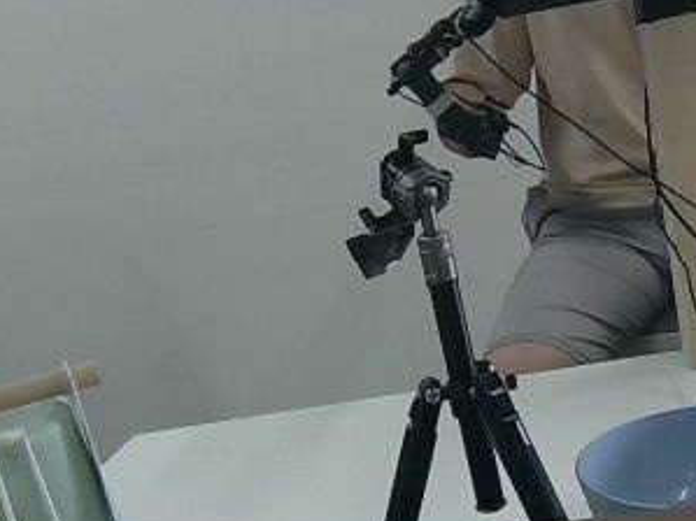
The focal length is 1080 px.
Tell me the distance from the viewpoint to point (x=273, y=59). I need it in centimetres. Roughly is fine.

255 cm

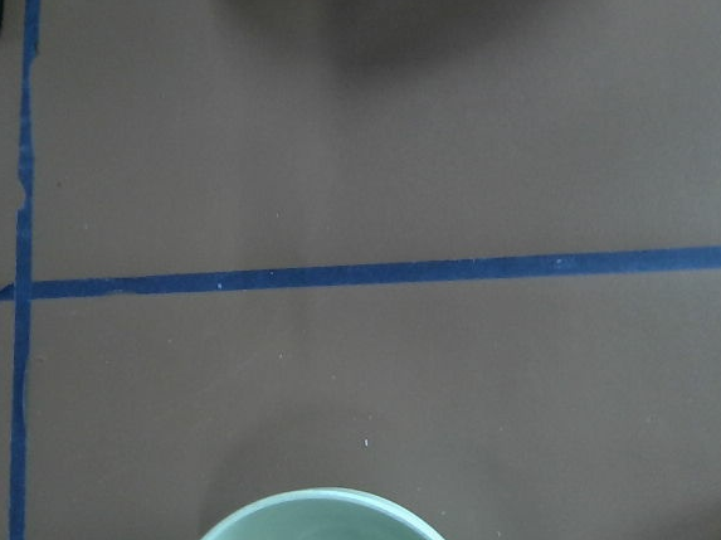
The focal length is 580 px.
Tell me the distance from the viewpoint to point (x=685, y=535). I need it in centimetres. Roughly is fine.

25 cm

